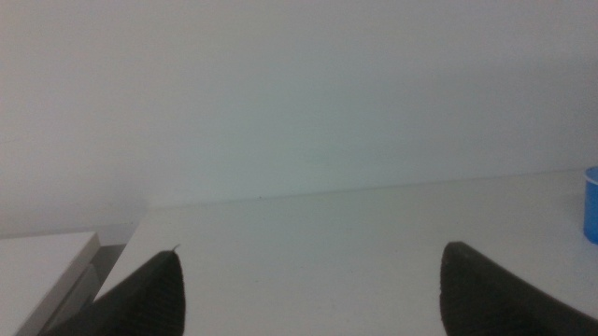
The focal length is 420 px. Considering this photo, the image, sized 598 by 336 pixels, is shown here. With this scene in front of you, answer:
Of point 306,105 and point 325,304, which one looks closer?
point 325,304

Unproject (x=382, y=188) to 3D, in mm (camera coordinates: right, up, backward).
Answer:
(123, -28, -659)

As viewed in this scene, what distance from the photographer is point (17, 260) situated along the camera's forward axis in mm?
547

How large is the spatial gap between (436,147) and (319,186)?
188 mm

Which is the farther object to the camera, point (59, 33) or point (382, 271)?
point (59, 33)

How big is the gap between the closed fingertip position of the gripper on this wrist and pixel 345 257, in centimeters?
38.4

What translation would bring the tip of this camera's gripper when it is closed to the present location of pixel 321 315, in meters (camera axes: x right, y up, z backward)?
(0.014, -0.111, -0.288)

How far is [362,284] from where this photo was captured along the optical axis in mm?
444

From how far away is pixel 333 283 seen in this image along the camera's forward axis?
0.45 meters

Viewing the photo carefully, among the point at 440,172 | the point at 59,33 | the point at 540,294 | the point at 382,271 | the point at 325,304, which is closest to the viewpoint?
the point at 540,294

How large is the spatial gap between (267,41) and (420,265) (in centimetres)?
34.7

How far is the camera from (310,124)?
2.031 ft

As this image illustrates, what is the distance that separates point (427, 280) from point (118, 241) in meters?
0.49

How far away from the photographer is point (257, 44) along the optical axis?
57.3cm

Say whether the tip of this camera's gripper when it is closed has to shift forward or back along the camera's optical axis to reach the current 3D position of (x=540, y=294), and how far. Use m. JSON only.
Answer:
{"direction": "back", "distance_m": 0.032}

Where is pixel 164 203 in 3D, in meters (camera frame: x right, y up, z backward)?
(-0.216, -0.053, -0.660)

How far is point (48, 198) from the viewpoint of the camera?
25.48 inches

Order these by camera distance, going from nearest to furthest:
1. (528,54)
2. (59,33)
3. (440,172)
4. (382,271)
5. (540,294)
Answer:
(540,294), (382,271), (59,33), (528,54), (440,172)

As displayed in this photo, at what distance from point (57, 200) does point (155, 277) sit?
25.50 inches

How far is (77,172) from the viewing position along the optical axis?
633mm

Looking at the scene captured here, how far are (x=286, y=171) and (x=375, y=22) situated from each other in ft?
0.81

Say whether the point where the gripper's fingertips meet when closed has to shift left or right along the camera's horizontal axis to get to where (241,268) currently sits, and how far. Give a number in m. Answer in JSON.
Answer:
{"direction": "left", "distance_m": 0.076}

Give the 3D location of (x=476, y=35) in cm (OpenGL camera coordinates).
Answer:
(23.6, 18.4, -58.2)

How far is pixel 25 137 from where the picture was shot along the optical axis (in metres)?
0.61

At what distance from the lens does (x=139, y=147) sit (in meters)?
0.62

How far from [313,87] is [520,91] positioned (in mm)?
301
